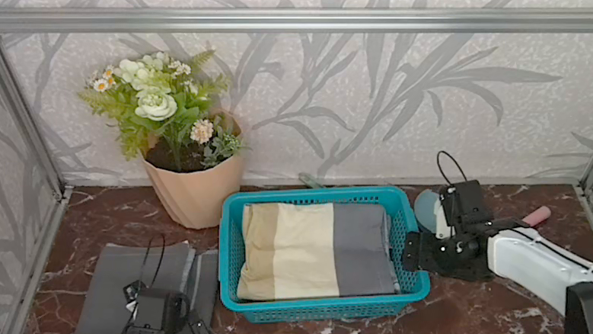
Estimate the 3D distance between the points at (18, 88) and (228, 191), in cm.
44.2
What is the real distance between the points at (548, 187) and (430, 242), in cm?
46.8
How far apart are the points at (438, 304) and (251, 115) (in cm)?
52.6
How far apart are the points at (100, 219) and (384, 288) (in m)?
0.610
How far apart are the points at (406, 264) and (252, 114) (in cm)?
45.0
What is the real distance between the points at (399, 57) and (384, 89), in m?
0.072
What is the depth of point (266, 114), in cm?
114.3
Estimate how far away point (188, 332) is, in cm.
88.6
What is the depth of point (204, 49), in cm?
102.8
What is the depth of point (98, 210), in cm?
119.4
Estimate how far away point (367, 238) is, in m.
1.047
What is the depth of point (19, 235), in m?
1.137
